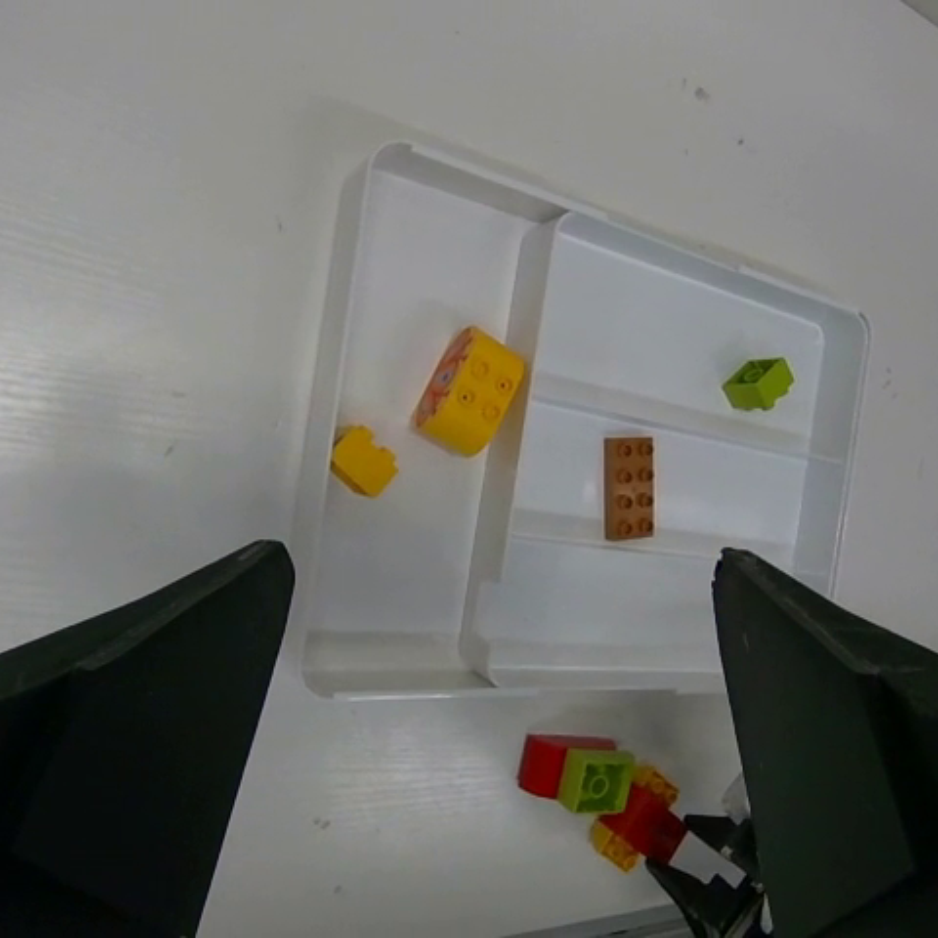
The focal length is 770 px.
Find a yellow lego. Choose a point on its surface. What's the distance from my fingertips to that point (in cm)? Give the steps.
Where the fingertips would meet: pixel (492, 562), depth ~ 14.9 cm
Yellow lego: pixel (477, 376), depth ~ 39.3 cm
Ahead = object depth - fingertip depth = 39.3 - 14.9 = 24.4 cm
Right of the fingertips ~ -1.8 cm
Down from the fingertips ~ -6.8 cm
Straight-line distance = sqrt(ahead**2 + right**2 + down**2) = sqrt(24.4**2 + (-1.8)**2 + (-6.8)**2) = 25.4 cm
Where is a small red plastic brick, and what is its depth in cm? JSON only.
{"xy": [544, 757], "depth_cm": 45.9}
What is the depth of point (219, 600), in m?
0.117
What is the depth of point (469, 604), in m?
0.436
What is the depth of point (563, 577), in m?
0.469
